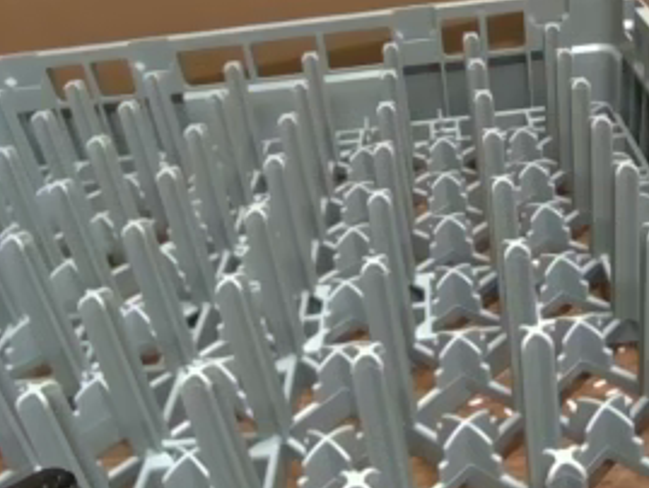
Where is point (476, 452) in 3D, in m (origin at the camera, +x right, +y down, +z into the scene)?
(0.057, 0.078, 0.289)

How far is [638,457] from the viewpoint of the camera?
0.276 m

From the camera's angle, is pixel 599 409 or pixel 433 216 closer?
pixel 599 409

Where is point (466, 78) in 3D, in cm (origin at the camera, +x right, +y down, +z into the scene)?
(10.5, -12.1, 56.5)

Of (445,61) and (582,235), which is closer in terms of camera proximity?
(582,235)

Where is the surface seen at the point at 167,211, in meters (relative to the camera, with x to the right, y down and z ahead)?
(-0.077, -0.017, 0.423)

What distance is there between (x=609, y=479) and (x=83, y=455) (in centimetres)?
18.7

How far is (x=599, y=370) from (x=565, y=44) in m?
0.299

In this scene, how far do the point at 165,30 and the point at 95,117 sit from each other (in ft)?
0.287

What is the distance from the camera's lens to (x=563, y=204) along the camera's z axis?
17.78 inches

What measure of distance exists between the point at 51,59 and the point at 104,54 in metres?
0.039

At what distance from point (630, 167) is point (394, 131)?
0.801ft

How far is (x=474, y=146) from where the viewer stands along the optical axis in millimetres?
538

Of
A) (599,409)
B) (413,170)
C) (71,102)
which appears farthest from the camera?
(71,102)

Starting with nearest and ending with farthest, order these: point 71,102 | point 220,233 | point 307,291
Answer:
1. point 307,291
2. point 220,233
3. point 71,102

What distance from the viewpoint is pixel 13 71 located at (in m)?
0.610

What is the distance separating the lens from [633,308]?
342mm

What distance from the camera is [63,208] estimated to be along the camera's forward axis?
1.651 feet

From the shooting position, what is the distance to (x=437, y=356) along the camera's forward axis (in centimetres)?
35.8

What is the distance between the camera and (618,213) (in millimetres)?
336

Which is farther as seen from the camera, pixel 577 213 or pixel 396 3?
pixel 396 3

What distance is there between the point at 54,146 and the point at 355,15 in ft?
0.780

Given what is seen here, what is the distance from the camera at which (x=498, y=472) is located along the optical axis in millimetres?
285
